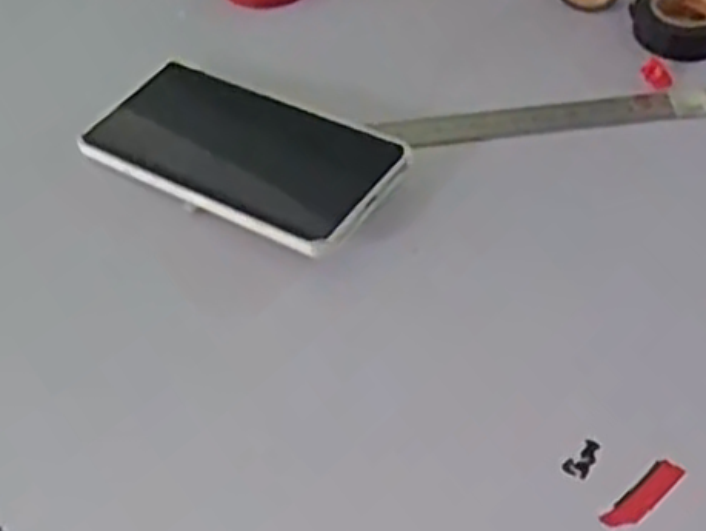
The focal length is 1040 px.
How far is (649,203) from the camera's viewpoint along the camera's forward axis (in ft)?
1.741

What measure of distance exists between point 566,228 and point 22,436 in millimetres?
319

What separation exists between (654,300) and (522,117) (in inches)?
4.54

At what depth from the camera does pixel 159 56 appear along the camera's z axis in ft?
2.011

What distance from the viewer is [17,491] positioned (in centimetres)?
57.9

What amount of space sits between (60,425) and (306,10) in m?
0.281

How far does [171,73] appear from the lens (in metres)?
0.566

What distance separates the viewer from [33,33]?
0.633 m

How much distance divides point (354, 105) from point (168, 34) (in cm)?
13.6

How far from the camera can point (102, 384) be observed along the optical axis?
0.599m

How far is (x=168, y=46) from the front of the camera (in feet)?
2.023

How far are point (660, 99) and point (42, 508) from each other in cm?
40.1

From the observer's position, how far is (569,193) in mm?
521

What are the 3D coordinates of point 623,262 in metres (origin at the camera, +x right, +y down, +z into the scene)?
(0.138, -0.002, 0.527)

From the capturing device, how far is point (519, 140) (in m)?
0.518

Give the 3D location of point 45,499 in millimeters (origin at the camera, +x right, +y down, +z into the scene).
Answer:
(-169, 129, 582)

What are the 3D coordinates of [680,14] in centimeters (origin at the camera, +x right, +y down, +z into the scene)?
(18.8, -14.3, 58.7)

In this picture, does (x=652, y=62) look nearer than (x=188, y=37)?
Yes

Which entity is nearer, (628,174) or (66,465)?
(628,174)

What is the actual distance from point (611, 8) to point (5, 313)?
389 millimetres

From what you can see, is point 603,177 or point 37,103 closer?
point 603,177
